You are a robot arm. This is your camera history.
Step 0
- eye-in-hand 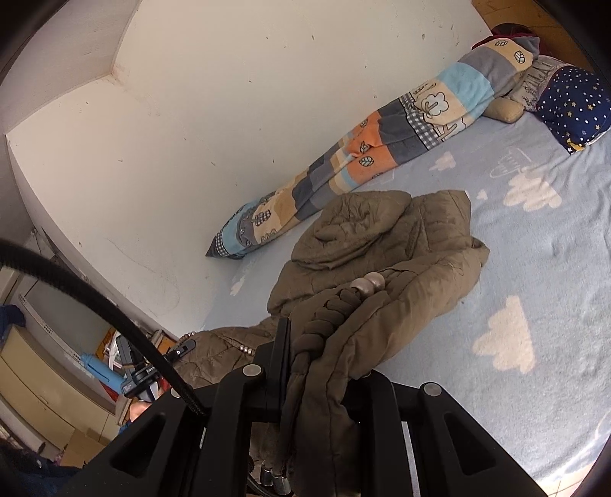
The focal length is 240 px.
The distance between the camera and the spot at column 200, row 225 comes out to 130.1 centimetres.
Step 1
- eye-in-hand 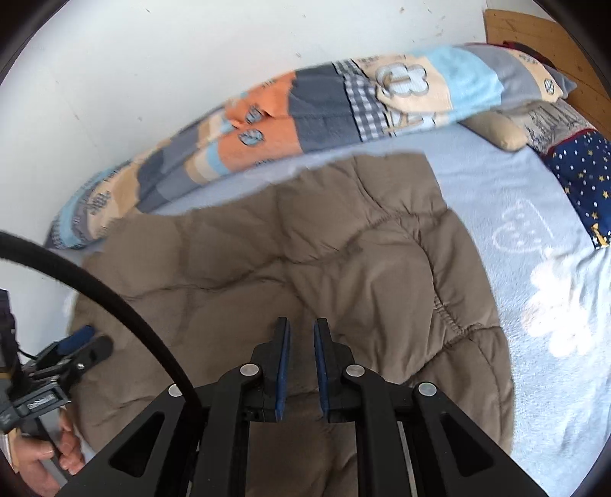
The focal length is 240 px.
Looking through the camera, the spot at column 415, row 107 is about 32.2 centimetres away.
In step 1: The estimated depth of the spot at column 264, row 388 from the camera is 6.9 centimetres.
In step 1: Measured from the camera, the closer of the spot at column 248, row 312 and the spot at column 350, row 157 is the spot at column 248, row 312.
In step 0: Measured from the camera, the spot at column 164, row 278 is 105.3 centimetres away.
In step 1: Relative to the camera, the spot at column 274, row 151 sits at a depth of 43.8 centimetres.
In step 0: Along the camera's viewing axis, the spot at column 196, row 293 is 114.9 centimetres out.
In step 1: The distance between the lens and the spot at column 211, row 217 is 17.4 centimetres.
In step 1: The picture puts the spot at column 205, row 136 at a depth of 45.5 centimetres.
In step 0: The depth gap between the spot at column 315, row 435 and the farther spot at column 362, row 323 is 2.8 centimetres.
